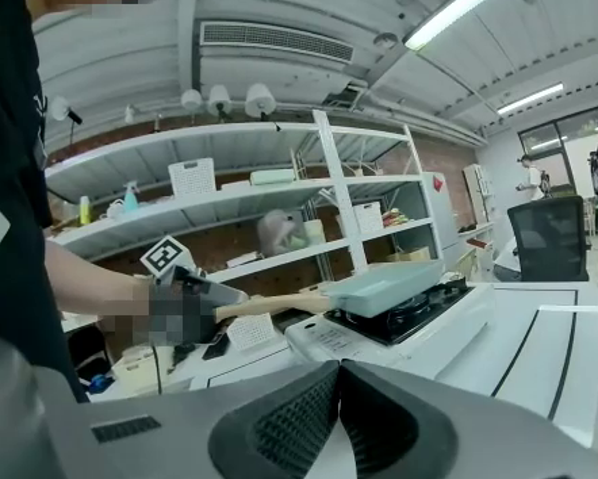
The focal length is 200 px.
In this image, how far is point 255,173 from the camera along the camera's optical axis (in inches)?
45.19

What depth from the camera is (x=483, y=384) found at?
0.153 meters

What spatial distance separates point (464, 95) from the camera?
2.387m

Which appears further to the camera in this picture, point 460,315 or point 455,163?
point 455,163

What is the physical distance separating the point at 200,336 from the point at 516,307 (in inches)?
23.72

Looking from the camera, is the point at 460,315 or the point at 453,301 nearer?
the point at 460,315

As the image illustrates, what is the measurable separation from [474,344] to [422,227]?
1924 millimetres

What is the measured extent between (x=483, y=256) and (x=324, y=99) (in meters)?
2.725

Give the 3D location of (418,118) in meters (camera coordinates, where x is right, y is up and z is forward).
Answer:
(1.745, 1.934, 2.583)

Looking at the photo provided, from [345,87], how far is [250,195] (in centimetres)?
175.3

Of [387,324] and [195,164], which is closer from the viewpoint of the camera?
[387,324]

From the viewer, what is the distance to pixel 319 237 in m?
1.450

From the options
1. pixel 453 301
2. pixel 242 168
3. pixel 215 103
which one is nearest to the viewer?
pixel 453 301

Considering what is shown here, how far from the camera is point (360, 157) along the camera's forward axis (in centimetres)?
199.7

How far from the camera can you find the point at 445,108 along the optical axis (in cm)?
284.4

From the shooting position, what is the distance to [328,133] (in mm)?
1409

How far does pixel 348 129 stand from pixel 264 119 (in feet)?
2.120

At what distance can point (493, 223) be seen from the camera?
7.926 feet

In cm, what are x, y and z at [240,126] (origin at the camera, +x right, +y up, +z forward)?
(-38.0, 69.2, 120.9)

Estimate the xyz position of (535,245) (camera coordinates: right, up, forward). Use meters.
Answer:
(1.447, -0.002, 0.756)

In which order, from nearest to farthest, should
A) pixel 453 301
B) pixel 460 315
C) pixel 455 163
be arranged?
pixel 460 315 < pixel 453 301 < pixel 455 163

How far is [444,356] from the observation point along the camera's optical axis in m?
0.202

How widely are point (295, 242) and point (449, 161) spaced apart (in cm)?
387.7
